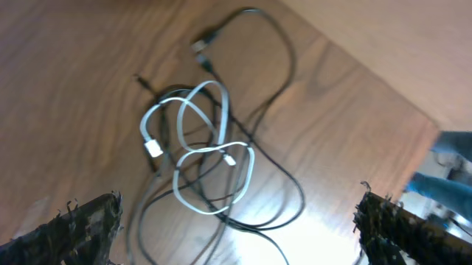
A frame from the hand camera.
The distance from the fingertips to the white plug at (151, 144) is three hundred six millimetres.
